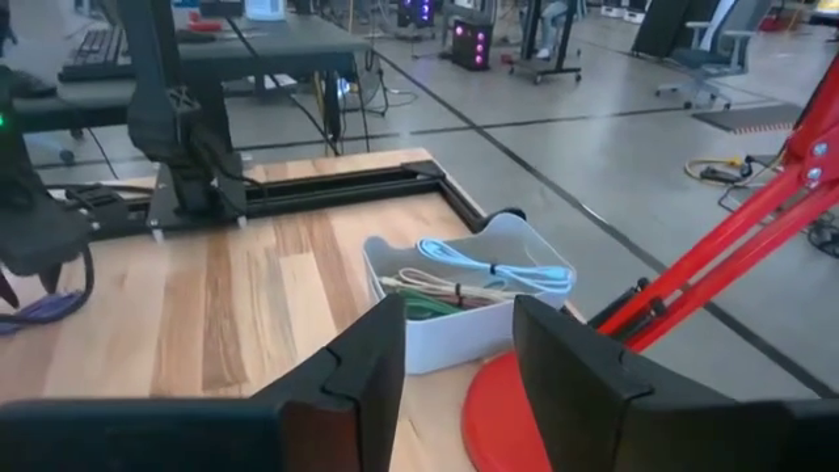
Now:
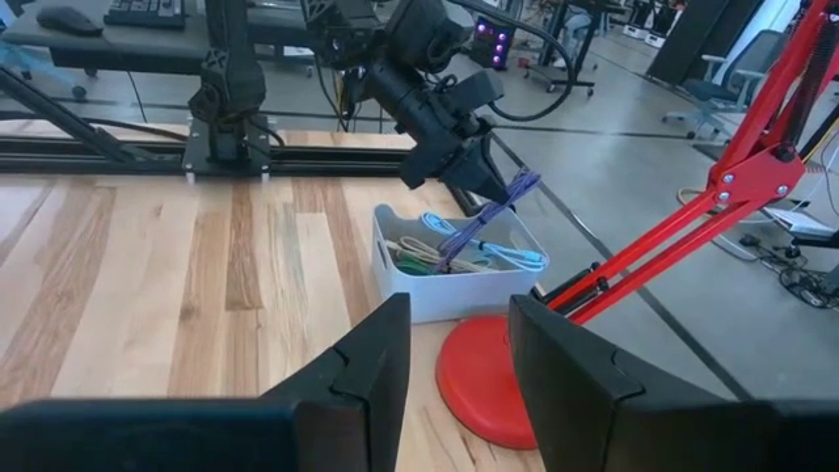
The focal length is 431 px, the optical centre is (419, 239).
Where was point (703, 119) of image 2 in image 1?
[697, 87]
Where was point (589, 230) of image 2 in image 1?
[600, 217]
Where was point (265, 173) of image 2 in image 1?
[241, 217]
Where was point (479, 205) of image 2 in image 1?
[484, 217]
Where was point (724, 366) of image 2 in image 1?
[768, 340]
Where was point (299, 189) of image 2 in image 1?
[282, 229]
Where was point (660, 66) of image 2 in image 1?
[644, 41]
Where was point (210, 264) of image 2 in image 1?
[183, 335]
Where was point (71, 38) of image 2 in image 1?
[25, 101]
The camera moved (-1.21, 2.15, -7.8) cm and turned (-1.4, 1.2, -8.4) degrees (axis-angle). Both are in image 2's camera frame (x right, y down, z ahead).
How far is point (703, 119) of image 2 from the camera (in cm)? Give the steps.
Same point in image 1: (697, 87)
Lens distortion: small
Without the rotation = (697, 87) rotated by (1.4, -1.2, 8.4) degrees = (706, 119)
Shift in x = 706 - 703 = 3 px, too small to triangulate
Estimated depth ≈ 481.8 cm
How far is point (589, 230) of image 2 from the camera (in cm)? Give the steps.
Same point in image 1: (600, 217)
Lens distortion: small
Without the rotation = (600, 217) rotated by (1.4, -1.2, 8.4) degrees = (592, 233)
Shift in x = 592 - 589 = 3 px, too small to triangulate
Estimated depth ≈ 266.0 cm
